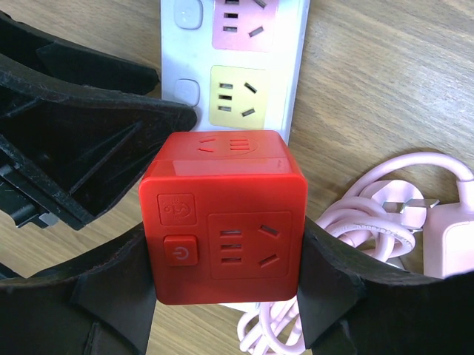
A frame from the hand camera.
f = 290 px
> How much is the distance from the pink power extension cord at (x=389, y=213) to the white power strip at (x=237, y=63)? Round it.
Approximately 12 centimetres
